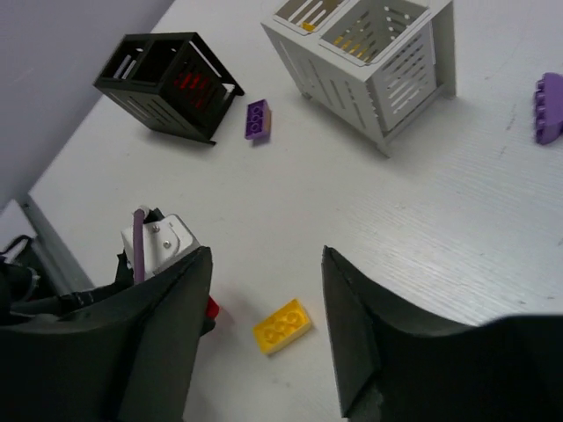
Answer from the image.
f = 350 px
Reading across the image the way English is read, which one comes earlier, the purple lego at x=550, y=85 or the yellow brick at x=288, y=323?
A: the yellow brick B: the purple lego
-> A
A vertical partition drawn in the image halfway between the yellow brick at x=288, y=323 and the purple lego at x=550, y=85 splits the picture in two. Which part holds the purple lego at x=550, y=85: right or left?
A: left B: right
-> B
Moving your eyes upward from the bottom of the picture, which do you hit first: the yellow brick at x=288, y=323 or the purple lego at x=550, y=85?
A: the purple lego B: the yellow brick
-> B
